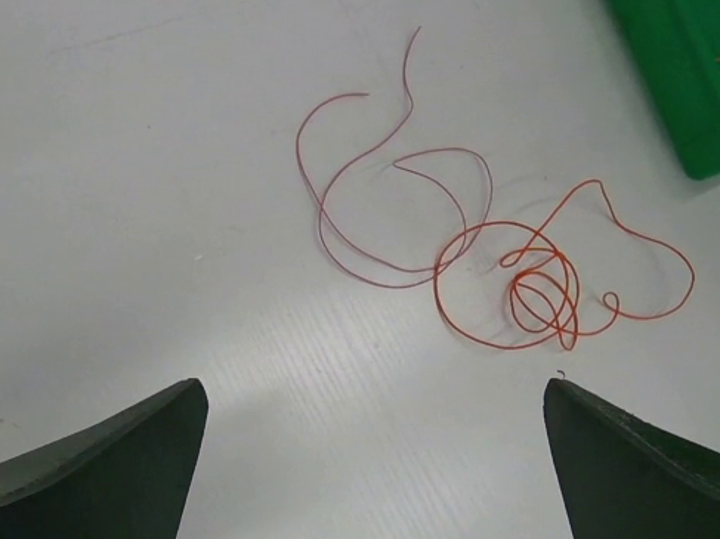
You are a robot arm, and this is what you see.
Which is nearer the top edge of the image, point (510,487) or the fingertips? the fingertips
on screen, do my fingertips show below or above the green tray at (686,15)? below
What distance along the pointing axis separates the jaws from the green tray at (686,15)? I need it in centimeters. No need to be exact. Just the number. 36
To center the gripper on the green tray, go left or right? right
